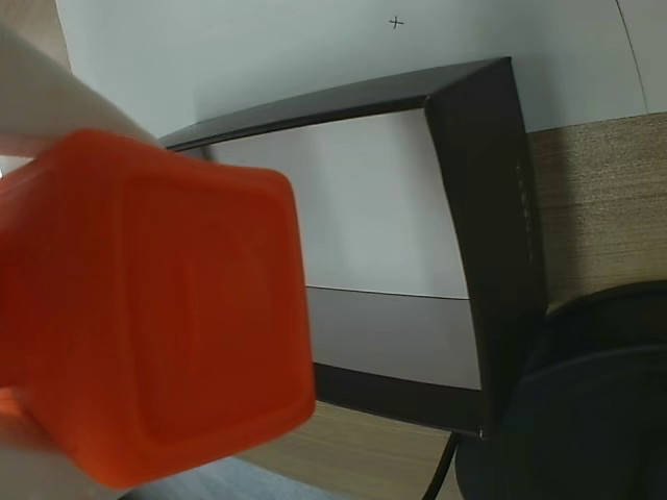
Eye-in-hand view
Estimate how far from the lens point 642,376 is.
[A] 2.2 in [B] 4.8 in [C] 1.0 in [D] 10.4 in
[B] 4.8 in
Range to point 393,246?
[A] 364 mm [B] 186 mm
[B] 186 mm
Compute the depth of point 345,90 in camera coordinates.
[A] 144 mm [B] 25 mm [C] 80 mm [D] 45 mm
[A] 144 mm
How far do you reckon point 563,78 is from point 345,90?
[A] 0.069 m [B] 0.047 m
[A] 0.069 m
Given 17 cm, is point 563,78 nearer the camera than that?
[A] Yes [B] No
[A] Yes
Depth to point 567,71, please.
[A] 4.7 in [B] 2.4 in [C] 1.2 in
[A] 4.7 in
